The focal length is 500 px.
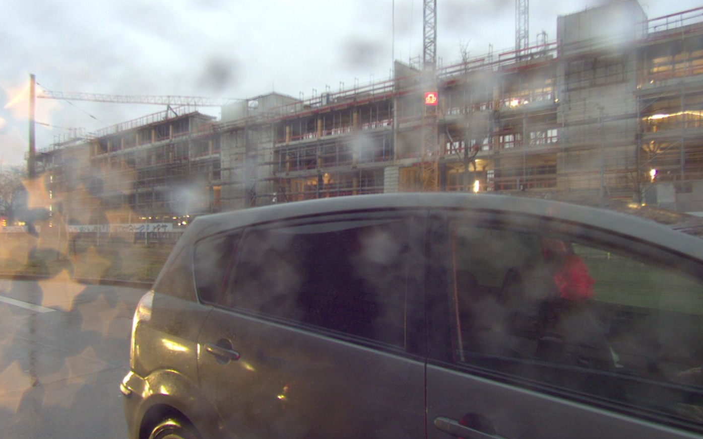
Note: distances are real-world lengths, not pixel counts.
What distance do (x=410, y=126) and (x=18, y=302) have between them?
46348 millimetres

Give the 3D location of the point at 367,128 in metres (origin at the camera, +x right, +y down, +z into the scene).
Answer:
(1.64, -9.89, 56.40)

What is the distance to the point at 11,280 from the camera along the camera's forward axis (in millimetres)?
13512

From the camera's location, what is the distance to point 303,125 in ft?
214

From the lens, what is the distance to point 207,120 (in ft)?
256

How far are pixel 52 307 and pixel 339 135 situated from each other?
167ft

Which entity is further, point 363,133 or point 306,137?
point 306,137

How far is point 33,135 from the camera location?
25.9 m

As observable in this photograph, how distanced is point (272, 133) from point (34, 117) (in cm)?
4036

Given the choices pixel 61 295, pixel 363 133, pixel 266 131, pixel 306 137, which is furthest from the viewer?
pixel 266 131

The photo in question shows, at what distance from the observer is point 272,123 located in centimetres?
6466

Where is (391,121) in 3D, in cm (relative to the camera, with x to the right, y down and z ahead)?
(419, -1021, 5432)

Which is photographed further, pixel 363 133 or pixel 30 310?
pixel 363 133

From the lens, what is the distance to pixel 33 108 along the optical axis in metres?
25.9

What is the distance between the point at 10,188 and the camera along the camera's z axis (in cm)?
2879

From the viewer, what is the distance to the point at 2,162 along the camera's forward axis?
94.3 feet

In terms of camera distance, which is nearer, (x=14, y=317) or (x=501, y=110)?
(x=14, y=317)

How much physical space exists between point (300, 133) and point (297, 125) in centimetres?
504

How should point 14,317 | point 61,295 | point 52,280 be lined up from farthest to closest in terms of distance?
point 52,280, point 61,295, point 14,317

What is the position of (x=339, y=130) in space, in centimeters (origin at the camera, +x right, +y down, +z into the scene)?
(-148, -1009, 5872)

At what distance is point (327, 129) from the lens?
6097 centimetres

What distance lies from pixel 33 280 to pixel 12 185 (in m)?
19.7

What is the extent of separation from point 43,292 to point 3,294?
795 millimetres
